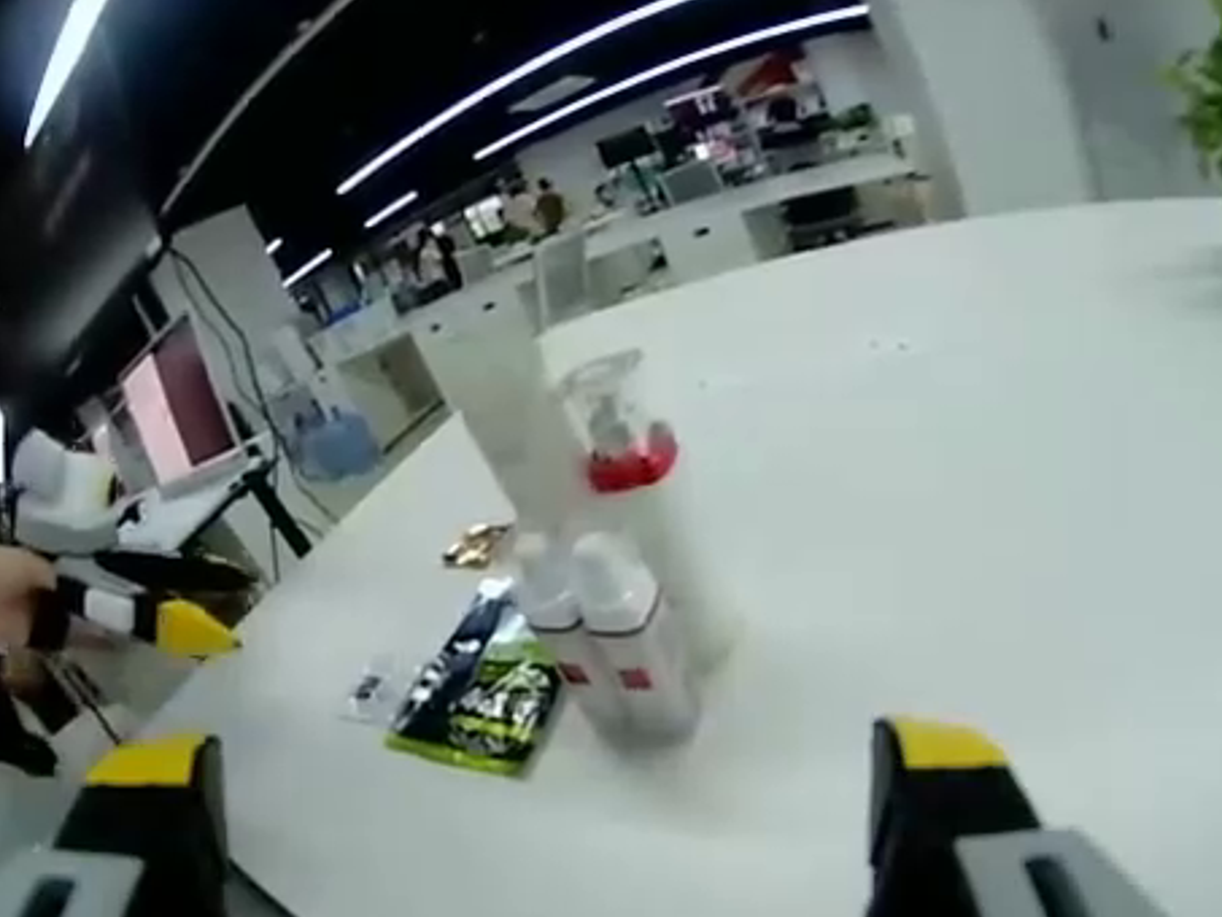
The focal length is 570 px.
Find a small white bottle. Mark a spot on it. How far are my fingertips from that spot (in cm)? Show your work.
Where the fingertips would meet: pixel (592, 713), depth ≈ 12.8 cm
Small white bottle: pixel (624, 613), depth ≈ 21.7 cm
Forward = object depth − fingertip depth = 21.7 − 12.8 = 8.9 cm
Right of the fingertips ≈ 2.0 cm
Down from the fingertips ≈ -0.4 cm
Distance = √(forward² + right² + down²) = √(8.9² + 2.0² + (-0.4)²) = 9.1 cm
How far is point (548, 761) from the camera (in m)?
0.272
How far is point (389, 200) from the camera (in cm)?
481.8
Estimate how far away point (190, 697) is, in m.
0.497
